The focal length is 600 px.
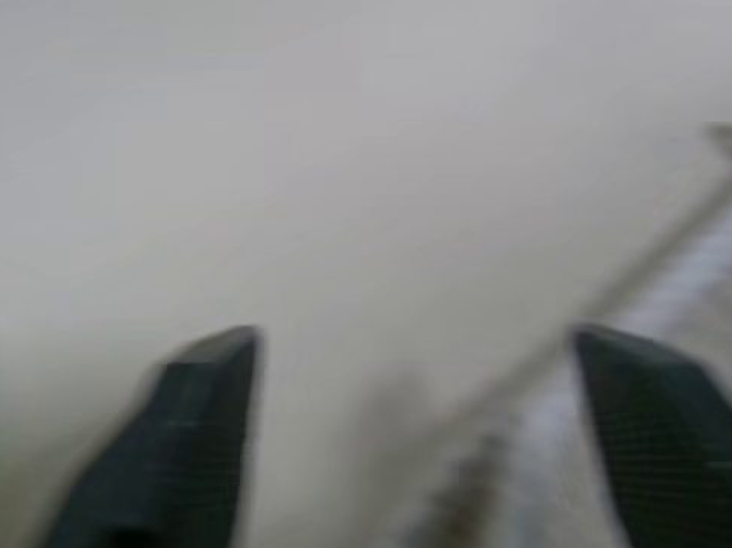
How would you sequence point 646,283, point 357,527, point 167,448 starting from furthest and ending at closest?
1. point 646,283
2. point 357,527
3. point 167,448

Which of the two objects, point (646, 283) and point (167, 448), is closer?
point (167, 448)

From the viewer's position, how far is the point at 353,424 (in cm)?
13.7

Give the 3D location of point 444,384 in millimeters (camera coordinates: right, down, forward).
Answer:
(19, 27, 146)

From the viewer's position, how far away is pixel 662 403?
7.4cm

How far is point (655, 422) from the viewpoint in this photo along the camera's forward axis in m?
0.076

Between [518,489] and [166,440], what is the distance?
8.8 centimetres

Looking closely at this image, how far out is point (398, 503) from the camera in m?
0.124

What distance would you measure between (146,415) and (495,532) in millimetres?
83

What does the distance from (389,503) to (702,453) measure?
71 mm

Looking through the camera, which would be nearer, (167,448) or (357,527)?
(167,448)

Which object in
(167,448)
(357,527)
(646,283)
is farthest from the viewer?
(646,283)

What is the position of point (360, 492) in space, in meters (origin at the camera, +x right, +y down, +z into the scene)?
(-0.001, 0.046, 0.124)

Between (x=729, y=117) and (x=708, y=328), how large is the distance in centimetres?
10.8

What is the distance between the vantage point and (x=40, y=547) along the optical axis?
59 mm

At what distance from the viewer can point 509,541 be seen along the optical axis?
0.393 ft

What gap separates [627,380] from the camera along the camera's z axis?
3.35 inches

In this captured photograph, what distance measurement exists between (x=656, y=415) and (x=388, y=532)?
6.3cm

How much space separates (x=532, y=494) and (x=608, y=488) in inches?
1.57

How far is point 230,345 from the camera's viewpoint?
8.9cm

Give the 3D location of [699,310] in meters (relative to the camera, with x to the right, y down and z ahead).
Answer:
(0.091, 0.010, 0.162)

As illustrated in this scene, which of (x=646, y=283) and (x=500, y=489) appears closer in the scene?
(x=500, y=489)

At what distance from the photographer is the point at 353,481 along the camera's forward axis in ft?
0.412
